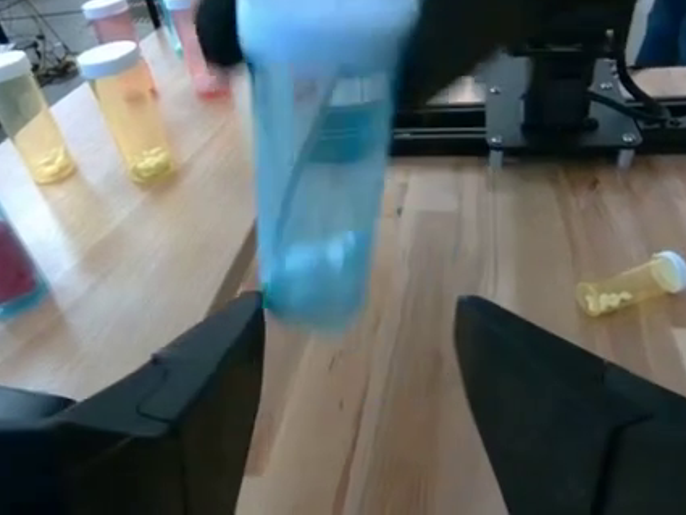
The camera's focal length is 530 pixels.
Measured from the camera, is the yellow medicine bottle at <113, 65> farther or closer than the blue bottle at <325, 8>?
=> farther
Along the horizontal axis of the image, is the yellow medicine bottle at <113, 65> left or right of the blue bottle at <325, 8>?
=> left
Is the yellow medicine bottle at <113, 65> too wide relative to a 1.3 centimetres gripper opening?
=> Yes.
